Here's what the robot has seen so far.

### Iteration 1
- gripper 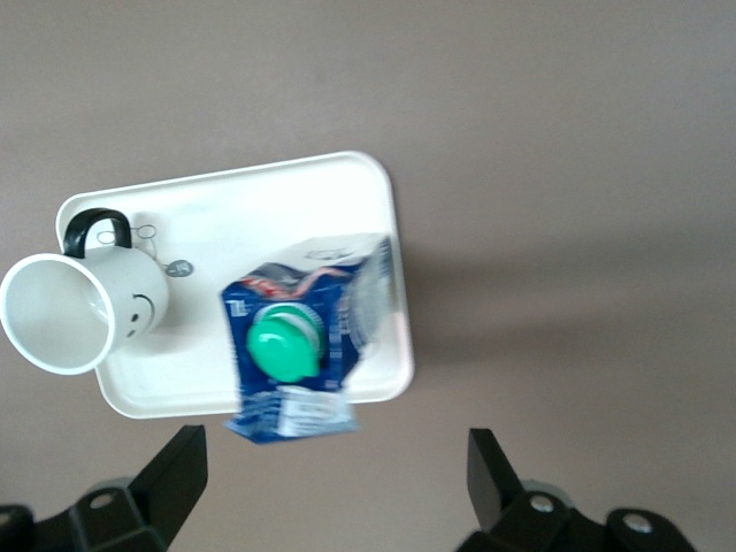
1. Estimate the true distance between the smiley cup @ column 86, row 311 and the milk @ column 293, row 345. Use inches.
Approx. 12.1 inches.
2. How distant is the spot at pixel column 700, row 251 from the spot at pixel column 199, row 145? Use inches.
Approx. 16.8 inches.
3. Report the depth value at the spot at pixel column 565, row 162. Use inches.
Approx. 13.9 inches.
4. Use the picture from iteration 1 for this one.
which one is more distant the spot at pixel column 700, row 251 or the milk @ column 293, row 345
The spot at pixel column 700, row 251.

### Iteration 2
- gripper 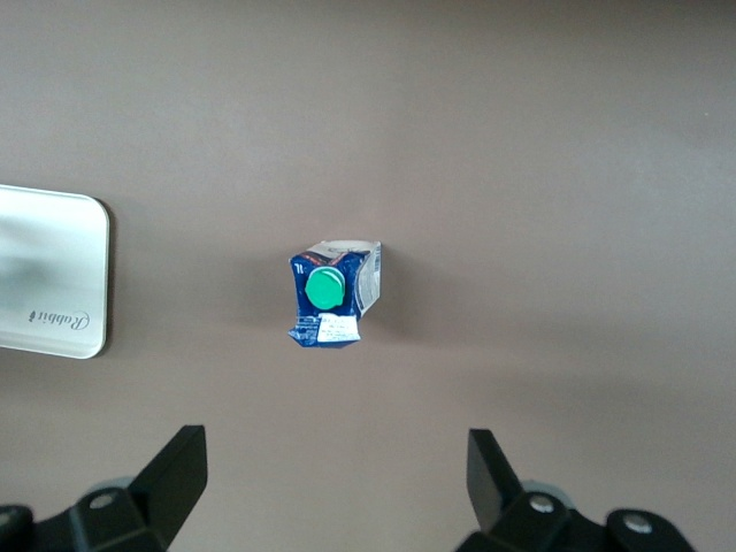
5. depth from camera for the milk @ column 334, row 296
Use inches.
Approx. 14.4 inches.
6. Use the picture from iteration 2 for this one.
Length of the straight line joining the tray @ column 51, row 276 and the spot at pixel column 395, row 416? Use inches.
Approx. 19.6 inches.
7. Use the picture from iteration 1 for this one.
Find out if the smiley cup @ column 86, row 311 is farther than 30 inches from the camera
No.

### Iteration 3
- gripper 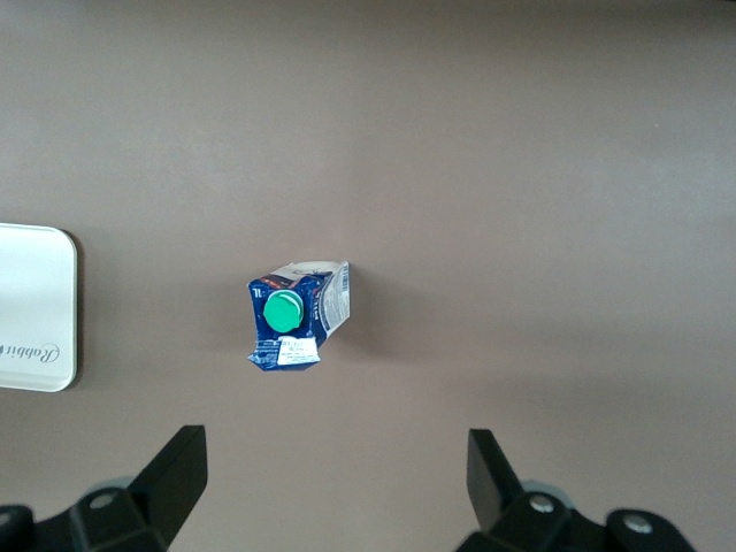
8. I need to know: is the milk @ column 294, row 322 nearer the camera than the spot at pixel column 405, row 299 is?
Yes.
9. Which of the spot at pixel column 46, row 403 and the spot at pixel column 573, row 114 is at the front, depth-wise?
The spot at pixel column 573, row 114.

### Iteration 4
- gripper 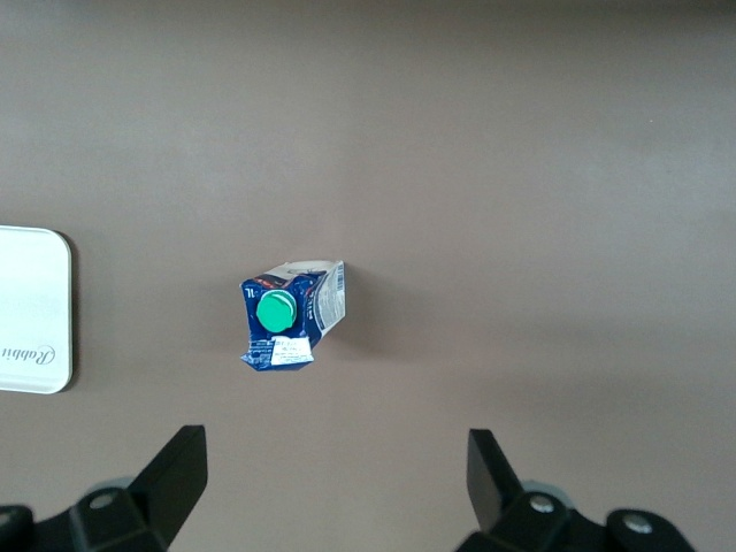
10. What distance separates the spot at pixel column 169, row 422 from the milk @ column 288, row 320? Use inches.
Approx. 13.6 inches.
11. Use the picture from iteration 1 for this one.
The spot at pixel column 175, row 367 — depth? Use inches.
Approx. 17.1 inches.
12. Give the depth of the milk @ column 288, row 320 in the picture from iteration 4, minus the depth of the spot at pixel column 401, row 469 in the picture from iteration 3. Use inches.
-8.4 inches.
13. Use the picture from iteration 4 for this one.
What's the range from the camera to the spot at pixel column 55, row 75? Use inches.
Approx. 21.7 inches.
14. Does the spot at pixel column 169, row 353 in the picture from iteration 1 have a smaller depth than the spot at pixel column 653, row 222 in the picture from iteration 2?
Yes.
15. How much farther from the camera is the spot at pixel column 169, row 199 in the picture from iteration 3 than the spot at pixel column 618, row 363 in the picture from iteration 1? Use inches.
7.1 inches.
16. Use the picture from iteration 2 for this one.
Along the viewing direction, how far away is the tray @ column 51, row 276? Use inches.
Approx. 23.3 inches.
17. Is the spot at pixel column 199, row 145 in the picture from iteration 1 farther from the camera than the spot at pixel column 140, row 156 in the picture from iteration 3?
No.
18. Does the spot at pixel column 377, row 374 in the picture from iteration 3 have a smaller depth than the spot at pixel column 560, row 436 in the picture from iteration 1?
No.
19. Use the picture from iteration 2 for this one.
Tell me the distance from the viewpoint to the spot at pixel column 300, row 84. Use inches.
Approx. 21.0 inches.
